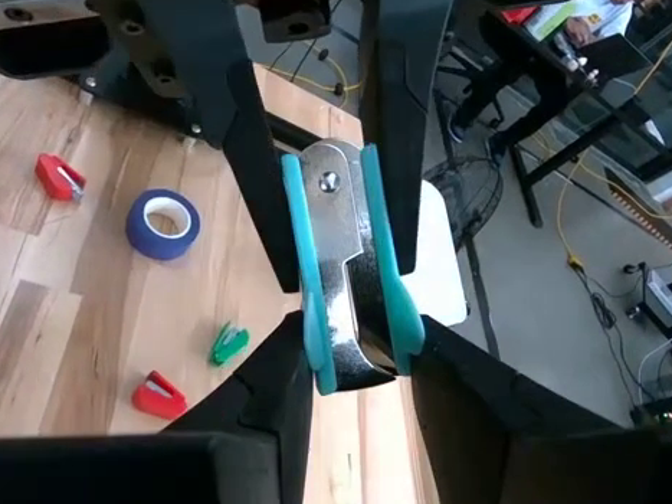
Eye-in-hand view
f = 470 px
Operator: Compare the depth of the spot at pixel (x=252, y=267) and the spot at pixel (x=334, y=64). Which is farther? Answer in a sentence.
Robot: As for the spot at pixel (x=252, y=267) and the spot at pixel (x=334, y=64), the farther away is the spot at pixel (x=334, y=64).
Operator: Compare the depth of the spot at pixel (x=55, y=118) and the spot at pixel (x=468, y=261). Which is farther? Answer in a sentence.
Robot: As for the spot at pixel (x=55, y=118) and the spot at pixel (x=468, y=261), the farther away is the spot at pixel (x=468, y=261).
Operator: Compare the depth of the spot at pixel (x=579, y=343) and the spot at pixel (x=65, y=320). Which is farther? Answer in a sentence.
Robot: As for the spot at pixel (x=579, y=343) and the spot at pixel (x=65, y=320), the farther away is the spot at pixel (x=579, y=343).
Operator: What is the depth value of the spot at pixel (x=641, y=412)? Answer in a sentence.
Robot: The camera is separated from the spot at pixel (x=641, y=412) by 2.44 meters.
Operator: Please give distance of the spot at pixel (x=334, y=64) from the spot at pixel (x=252, y=267). Answer in a sentence.
Robot: The segment joining the spot at pixel (x=334, y=64) and the spot at pixel (x=252, y=267) has a length of 2.36 meters.
